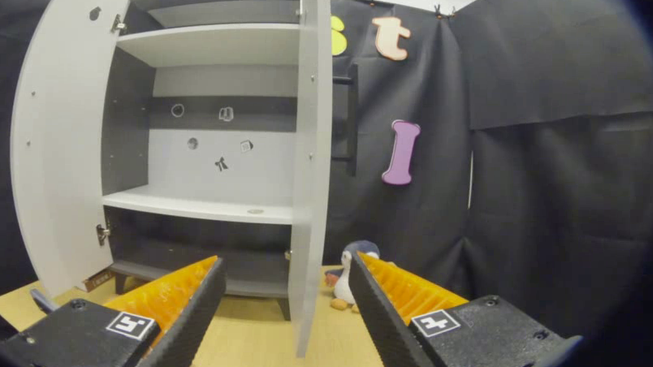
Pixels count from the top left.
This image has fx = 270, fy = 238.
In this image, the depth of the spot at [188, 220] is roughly 81.5 cm.
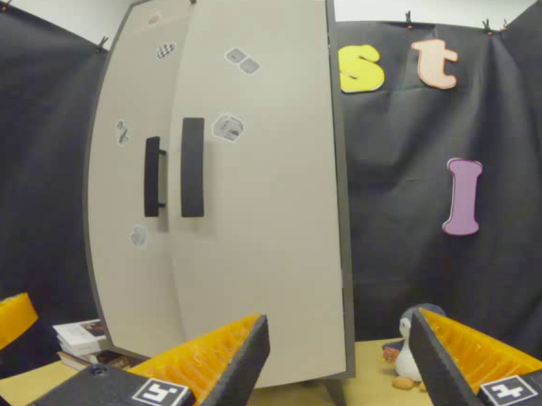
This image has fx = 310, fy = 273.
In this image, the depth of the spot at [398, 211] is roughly 99.2 cm.
